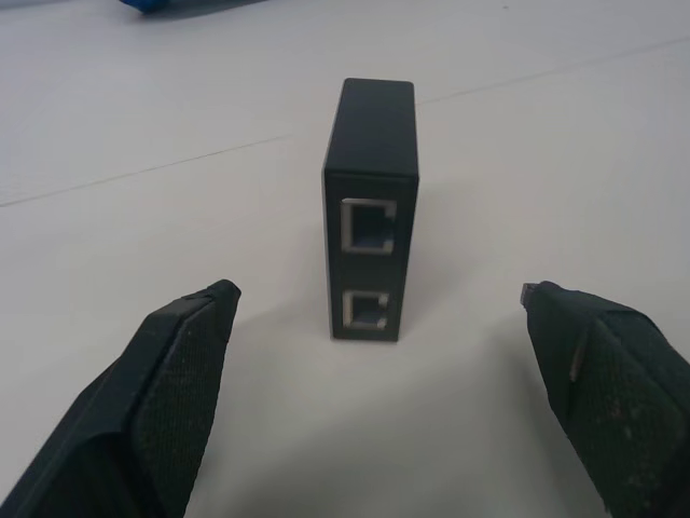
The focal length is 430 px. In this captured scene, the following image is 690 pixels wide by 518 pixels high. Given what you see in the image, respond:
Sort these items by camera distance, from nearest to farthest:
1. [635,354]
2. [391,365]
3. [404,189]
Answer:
[635,354], [404,189], [391,365]

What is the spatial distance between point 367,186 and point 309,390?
0.055 metres

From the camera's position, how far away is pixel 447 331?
4.62 inches

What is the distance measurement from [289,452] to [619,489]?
0.209ft

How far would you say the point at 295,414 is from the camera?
103mm

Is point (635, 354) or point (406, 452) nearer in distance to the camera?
point (635, 354)

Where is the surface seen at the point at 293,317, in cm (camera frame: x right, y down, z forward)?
(-1.5, 1.6, 12.3)

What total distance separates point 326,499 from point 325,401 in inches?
0.90

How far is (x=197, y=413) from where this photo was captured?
0.246 ft

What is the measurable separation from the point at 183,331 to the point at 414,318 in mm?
69

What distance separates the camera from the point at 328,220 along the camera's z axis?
9.4 cm

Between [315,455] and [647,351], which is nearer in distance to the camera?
[647,351]

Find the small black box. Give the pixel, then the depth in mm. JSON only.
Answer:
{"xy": [371, 141], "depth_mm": 92}

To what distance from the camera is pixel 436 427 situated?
0.101 metres

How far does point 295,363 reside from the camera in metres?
0.114

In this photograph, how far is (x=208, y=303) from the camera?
0.277 feet

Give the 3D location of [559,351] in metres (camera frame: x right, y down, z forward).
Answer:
(0.041, 0.017, 0.080)

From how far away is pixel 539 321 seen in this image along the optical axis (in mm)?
90
